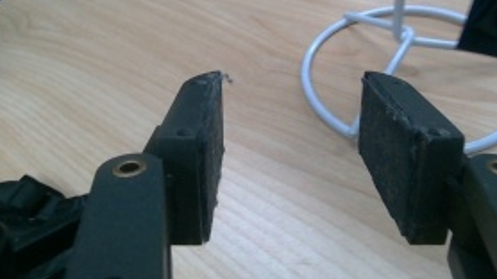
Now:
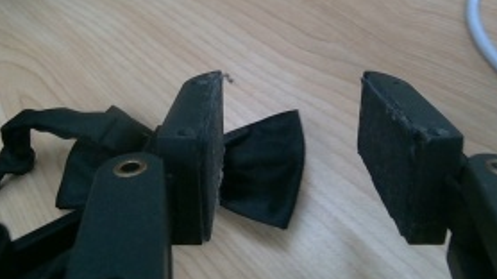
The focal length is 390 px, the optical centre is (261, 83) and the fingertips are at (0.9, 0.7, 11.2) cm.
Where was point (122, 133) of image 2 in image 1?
[27, 195]
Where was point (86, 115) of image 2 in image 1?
[0, 184]
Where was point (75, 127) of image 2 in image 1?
out of view
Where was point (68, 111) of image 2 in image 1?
out of view
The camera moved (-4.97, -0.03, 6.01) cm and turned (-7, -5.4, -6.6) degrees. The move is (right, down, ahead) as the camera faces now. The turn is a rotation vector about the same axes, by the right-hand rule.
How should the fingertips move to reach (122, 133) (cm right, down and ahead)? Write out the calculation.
In image 1: (27, 195)
Lens distortion: small
With the camera's turn undone = (27, 195) rotated by (7, 5.4, 6.6) degrees = (71, 117)
Disparity in x = 71 - 122 = -51 px
Pixels from centre = 71 - 261 = -190 px
Depth = (focal length * move right - pixels from centre * move ahead) / disparity = (390 * (-4.97) - (-190) * 6.01) / (-51) = (-1938.3 - (-1141.9)) / (-51) = -796.4 / (-51) = 15.6 cm
Right of the camera = (x - centre x) * depth / focal length = (122 - 261) * 15.6 / 390 = -5.6 cm
Down from the camera = (y - centre y) * depth / focal length = (133 - 83) * 15.6 / 390 = 2.0 cm
Offset = (right, down, depth) - fingertips = (-5.6, 2.0, 15.6) - (0.9, 0.7, 11.2) = (-6.5, 1.3, 4.4) cm
Between the fingers? no
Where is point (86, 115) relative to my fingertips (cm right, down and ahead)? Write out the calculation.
In image 1: (0, 184)
Lens distortion: small, but the point shifts too little to triangulate reliably
Estimated depth: about 15.3 cm
Right of the camera = (x - centre x) * depth / focal length = (86 - 261) * 15.3 / 390 = -6.9 cm
Down from the camera = (y - centre y) * depth / focal length = (115 - 83) * 15.3 / 390 = 1.3 cm
Offset = (right, down, depth) - fingertips = (-6.9, 1.3, 15.3) - (0.9, 0.7, 11.2) = (-7.8, 0.6, 4.1) cm
Between the fingers? no
